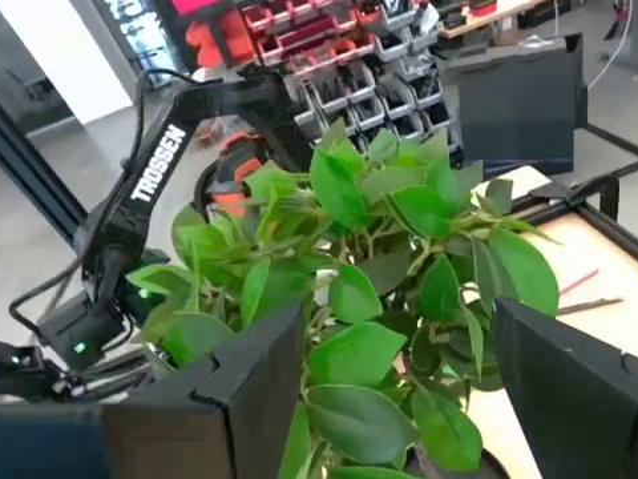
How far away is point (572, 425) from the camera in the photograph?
0.226 feet

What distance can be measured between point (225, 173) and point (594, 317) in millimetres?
2047

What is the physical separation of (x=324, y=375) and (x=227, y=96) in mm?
418

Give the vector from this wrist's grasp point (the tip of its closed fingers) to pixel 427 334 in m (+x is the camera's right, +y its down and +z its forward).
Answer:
(0.031, 0.025, 0.090)

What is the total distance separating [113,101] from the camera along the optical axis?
579.0 centimetres

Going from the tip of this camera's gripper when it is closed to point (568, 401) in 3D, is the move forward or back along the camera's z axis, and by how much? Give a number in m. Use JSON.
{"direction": "back", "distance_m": 0.038}

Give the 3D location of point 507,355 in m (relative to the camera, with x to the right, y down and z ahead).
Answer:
(0.042, 0.026, 0.092)

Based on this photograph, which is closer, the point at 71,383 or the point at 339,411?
the point at 339,411

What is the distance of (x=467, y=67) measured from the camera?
6.451 ft

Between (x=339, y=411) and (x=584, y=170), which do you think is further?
(x=584, y=170)

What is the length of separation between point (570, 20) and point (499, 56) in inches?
105.79

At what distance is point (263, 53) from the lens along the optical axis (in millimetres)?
2082

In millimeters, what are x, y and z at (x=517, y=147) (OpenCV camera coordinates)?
(965, -448, 2007)

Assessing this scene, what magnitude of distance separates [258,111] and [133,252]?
0.217 meters

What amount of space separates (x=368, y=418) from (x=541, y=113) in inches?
82.08

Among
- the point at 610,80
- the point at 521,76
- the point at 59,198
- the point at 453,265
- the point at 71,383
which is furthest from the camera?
the point at 610,80

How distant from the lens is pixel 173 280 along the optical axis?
25.1 centimetres

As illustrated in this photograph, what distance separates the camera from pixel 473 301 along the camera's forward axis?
0.178 meters

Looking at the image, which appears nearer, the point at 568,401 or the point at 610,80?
the point at 568,401

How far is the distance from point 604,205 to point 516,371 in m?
0.773

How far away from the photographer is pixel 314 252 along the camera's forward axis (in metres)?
0.209

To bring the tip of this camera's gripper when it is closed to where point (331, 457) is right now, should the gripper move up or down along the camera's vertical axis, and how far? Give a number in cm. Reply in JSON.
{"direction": "down", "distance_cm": 6.2}

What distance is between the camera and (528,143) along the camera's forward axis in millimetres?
1973

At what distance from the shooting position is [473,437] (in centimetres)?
19.4

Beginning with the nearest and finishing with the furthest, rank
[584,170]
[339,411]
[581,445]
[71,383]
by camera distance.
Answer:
[581,445], [339,411], [71,383], [584,170]

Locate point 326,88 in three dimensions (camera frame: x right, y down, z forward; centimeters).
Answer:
(4.3, -76.8, 219.8)

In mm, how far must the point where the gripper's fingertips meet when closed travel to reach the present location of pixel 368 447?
66
